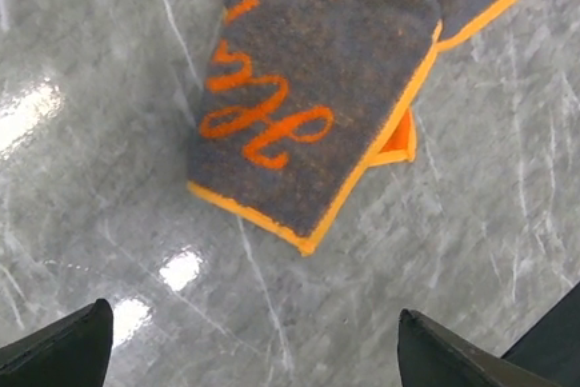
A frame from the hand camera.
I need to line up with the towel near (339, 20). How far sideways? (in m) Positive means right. 0.038
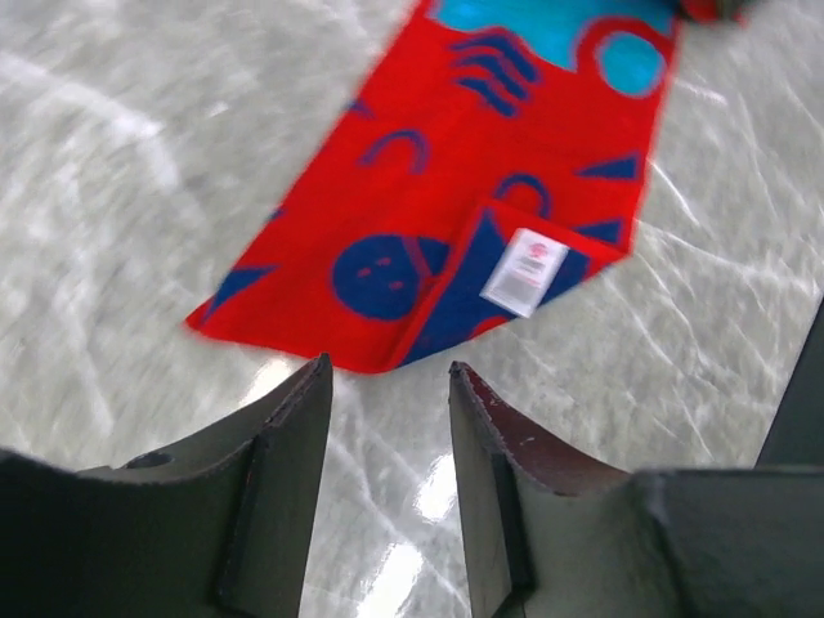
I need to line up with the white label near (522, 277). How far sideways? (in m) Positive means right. 0.073
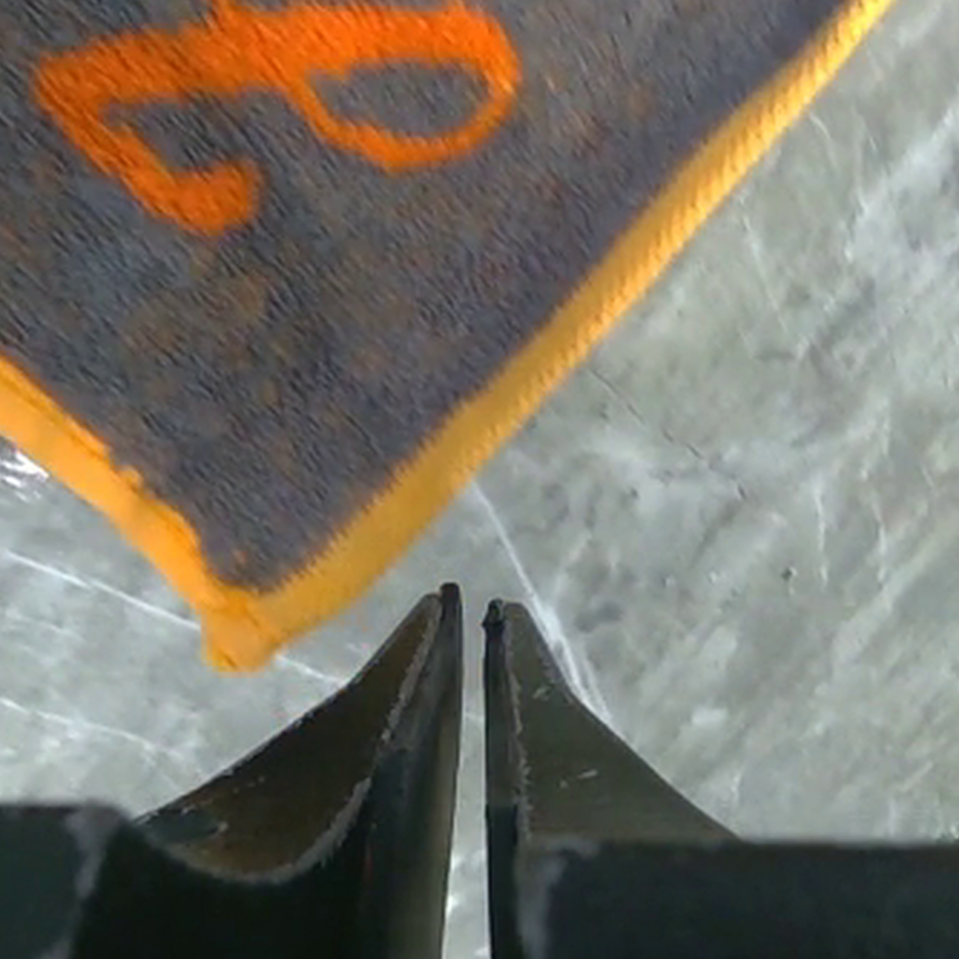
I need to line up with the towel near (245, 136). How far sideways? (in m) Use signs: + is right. -0.027
